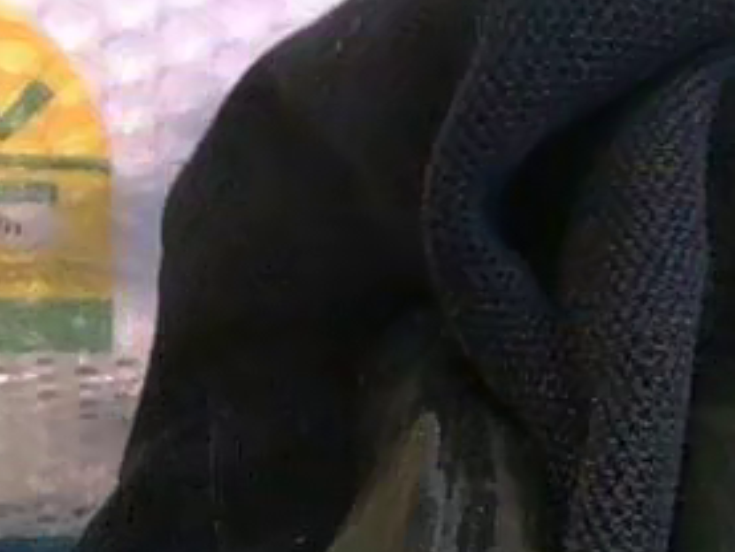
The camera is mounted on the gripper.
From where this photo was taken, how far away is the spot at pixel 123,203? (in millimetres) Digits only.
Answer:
196
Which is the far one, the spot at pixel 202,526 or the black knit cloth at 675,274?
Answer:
spot at pixel 202,526
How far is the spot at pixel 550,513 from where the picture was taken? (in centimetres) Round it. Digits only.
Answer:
7
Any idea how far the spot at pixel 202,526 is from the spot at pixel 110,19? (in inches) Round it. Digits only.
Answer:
4
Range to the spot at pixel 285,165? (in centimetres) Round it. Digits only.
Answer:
10
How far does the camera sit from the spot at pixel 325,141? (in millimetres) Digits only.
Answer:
94
